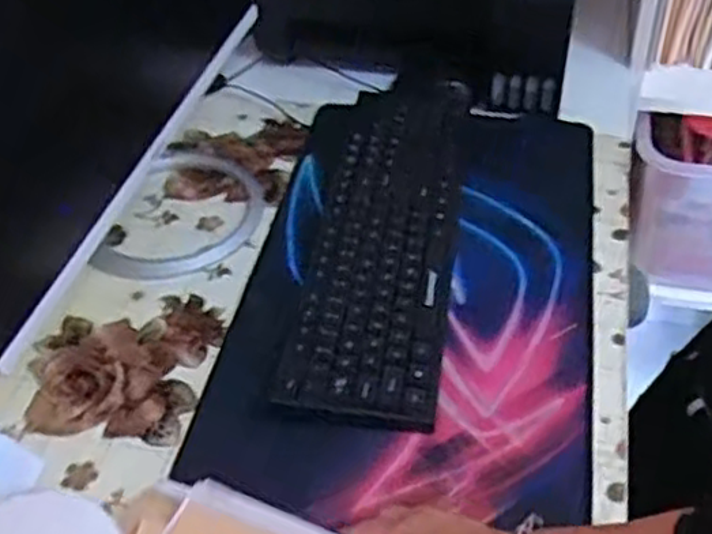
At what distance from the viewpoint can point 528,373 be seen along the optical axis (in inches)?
27.68

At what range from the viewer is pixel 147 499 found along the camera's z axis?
1.991 feet

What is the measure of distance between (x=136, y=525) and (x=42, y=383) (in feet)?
0.668

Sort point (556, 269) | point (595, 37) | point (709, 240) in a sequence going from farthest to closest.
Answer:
1. point (595, 37)
2. point (709, 240)
3. point (556, 269)

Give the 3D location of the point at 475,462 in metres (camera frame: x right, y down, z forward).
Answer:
(0.087, 0.142, 0.647)

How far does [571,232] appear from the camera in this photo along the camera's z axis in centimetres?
84.0

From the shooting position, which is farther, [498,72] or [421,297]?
[498,72]

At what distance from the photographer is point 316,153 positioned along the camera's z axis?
914 millimetres

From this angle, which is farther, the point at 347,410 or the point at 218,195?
the point at 218,195

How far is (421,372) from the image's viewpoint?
0.690 meters

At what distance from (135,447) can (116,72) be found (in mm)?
597

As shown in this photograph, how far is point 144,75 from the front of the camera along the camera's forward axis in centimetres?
111.9

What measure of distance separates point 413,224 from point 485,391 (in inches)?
7.39

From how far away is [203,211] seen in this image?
87.5 centimetres

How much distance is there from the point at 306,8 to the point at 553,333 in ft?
1.579

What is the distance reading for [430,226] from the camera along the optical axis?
31.71 inches

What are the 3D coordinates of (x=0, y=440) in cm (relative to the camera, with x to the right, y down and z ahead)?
(-24.4, 11.9, 62.0)

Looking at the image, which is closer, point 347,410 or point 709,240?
point 347,410

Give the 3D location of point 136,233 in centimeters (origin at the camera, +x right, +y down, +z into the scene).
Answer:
(-20.9, -3.2, 85.5)

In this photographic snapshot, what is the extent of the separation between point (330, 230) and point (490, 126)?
10.26 inches

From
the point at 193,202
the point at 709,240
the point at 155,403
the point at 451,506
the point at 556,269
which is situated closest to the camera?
the point at 451,506

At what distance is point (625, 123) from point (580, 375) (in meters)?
0.514

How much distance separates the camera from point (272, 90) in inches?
40.69
